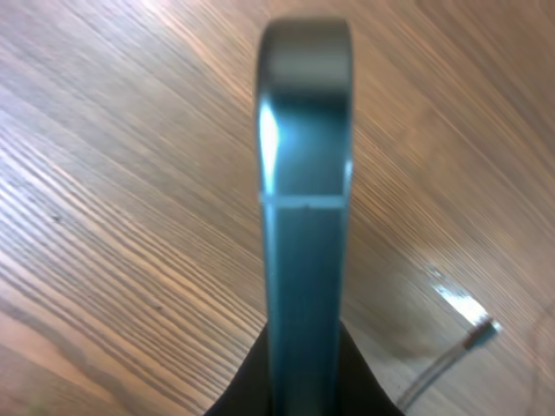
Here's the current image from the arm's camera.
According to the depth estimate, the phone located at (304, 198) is 0.043 meters from the camera.
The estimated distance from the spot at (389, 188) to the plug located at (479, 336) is 0.183 meters.
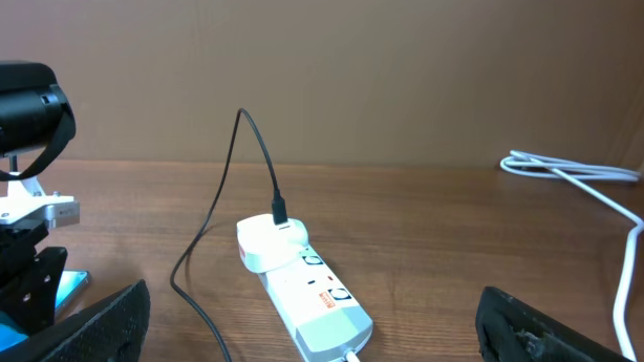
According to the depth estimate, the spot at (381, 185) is 0.565 meters from the camera.
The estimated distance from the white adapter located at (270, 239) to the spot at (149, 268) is 0.155 meters.
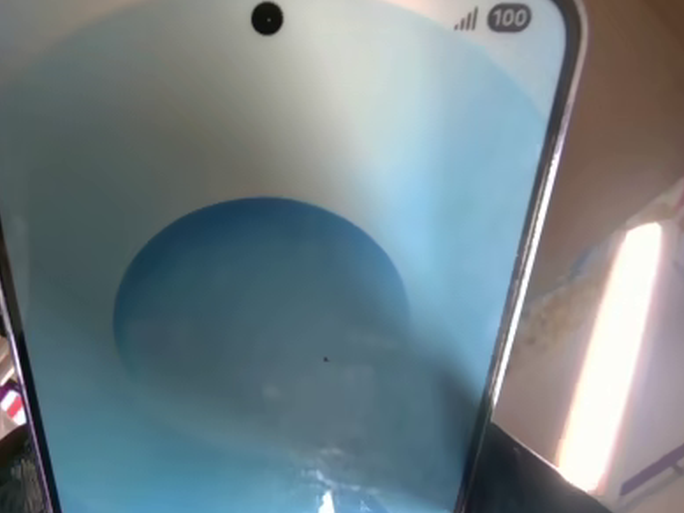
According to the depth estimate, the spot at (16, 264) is 0.067 meters from the camera.
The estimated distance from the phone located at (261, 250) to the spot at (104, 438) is 0.038 meters.
